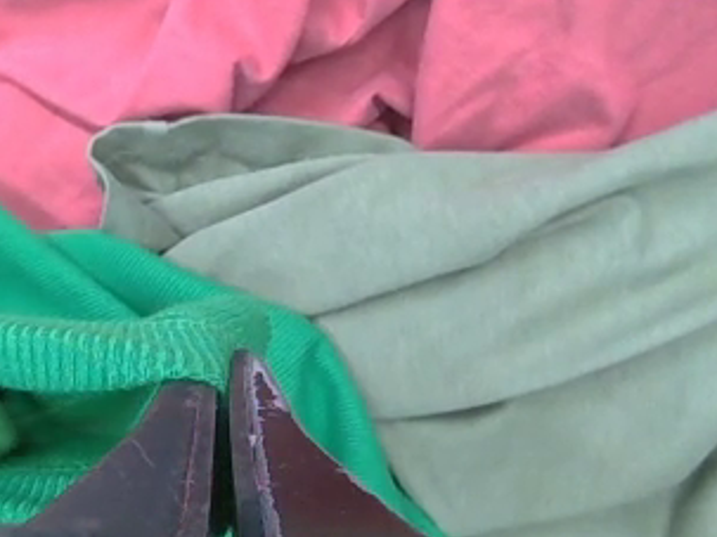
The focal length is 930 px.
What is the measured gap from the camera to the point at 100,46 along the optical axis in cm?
31.7

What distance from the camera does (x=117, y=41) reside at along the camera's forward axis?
31.7cm

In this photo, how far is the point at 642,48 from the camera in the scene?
29.2 centimetres

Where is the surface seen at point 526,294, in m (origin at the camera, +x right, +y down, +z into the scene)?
(0.047, 0.007, 0.275)

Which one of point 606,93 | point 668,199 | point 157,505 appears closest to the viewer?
point 157,505

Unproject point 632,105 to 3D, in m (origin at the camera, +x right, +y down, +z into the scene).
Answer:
(0.083, -0.050, 0.298)

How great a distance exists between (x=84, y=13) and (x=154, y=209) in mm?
82

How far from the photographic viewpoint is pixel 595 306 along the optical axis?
27.4 cm

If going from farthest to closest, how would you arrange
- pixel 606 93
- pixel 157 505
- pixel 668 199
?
pixel 606 93 > pixel 668 199 > pixel 157 505

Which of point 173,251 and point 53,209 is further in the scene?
point 53,209

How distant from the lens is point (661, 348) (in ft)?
0.895

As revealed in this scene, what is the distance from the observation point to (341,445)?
0.275 meters

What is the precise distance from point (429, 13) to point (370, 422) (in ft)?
0.430

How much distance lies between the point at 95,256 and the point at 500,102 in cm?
13.5

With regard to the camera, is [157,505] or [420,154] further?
[420,154]

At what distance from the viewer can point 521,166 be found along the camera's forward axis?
28.0 centimetres

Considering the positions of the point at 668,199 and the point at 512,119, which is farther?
the point at 512,119

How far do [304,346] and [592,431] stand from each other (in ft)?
0.289

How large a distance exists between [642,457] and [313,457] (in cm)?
20.8

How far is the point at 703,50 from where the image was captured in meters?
0.293

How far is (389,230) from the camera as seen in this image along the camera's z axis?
277 millimetres

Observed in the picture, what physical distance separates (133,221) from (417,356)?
0.097 m

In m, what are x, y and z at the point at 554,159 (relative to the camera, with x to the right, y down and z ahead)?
(0.056, -0.032, 0.279)
